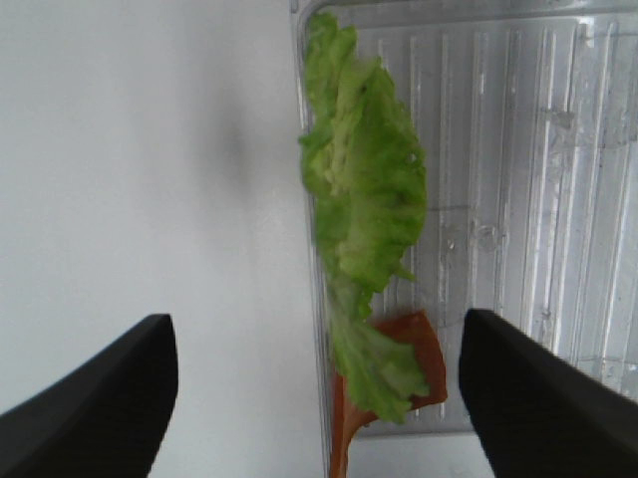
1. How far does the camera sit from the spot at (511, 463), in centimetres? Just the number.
9.6
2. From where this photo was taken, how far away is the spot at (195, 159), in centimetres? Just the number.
18.3
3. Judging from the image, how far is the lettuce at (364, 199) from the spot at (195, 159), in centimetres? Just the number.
6.4
